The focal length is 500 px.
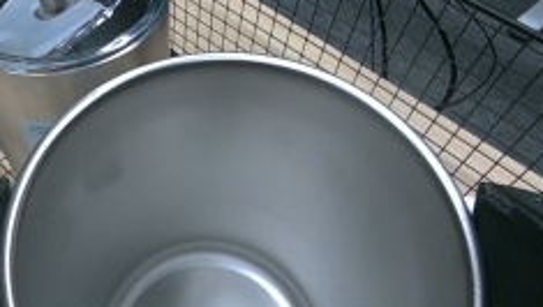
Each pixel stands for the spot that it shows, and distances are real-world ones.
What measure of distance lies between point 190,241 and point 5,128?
0.120 meters

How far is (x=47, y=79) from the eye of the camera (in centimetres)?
16.5

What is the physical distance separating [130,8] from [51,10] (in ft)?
0.103

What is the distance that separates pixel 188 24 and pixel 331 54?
0.418 ft

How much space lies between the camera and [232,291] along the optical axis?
0.118m

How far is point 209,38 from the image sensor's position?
0.436 meters

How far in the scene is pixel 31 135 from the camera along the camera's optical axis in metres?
0.191

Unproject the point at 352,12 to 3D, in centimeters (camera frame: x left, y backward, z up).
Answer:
(-22.0, -147.1, 39.4)

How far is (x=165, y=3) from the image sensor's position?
18.8cm

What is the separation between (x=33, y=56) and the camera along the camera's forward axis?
0.532 ft

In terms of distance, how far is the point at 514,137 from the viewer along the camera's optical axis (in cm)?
130.5

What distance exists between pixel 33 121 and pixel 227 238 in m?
0.107

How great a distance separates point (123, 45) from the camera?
174mm

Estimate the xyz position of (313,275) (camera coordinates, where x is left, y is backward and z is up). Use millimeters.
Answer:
(-9, -114, -27)

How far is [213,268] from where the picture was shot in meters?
0.120

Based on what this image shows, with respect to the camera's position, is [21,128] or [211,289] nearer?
[211,289]

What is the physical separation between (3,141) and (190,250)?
13.7cm

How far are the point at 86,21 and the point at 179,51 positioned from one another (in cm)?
23.9

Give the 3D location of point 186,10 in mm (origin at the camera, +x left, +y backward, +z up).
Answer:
(77, -447, 128)
